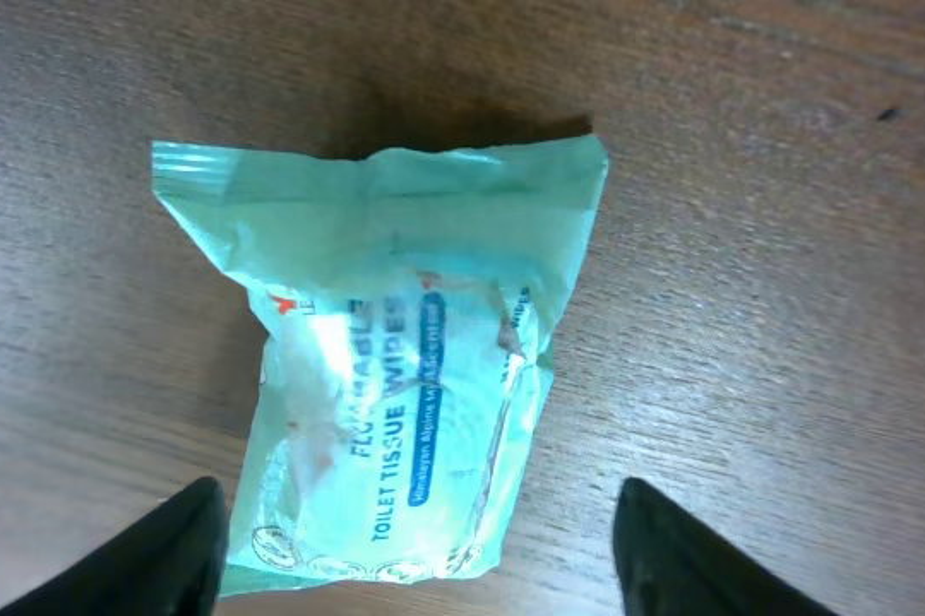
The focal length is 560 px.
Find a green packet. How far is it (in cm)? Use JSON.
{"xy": [403, 254], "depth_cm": 9.2}
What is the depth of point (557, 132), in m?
0.115
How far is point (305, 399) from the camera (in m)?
0.096
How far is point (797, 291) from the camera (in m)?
0.123
